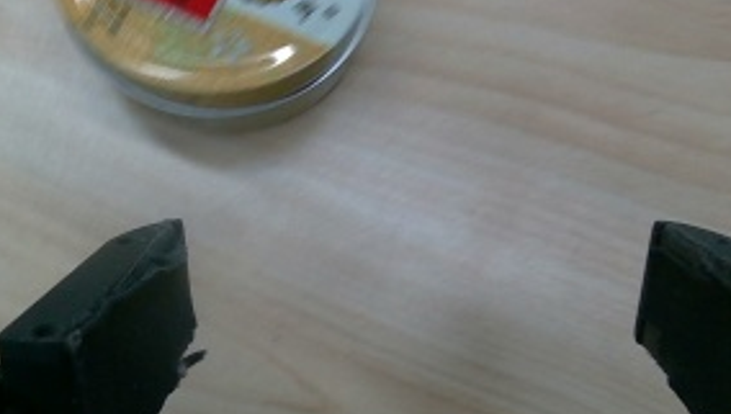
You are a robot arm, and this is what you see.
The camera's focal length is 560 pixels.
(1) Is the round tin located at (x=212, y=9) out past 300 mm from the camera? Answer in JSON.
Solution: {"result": false}
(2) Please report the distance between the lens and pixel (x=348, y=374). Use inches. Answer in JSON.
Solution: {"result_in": 4.9}
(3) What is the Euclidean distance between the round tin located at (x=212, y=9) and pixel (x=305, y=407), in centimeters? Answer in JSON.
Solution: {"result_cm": 8.8}
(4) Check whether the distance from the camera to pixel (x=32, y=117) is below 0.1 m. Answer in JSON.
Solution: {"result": false}
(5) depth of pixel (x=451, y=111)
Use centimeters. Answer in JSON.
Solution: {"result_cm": 14.4}
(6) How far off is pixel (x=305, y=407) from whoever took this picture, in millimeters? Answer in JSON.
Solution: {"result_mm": 122}
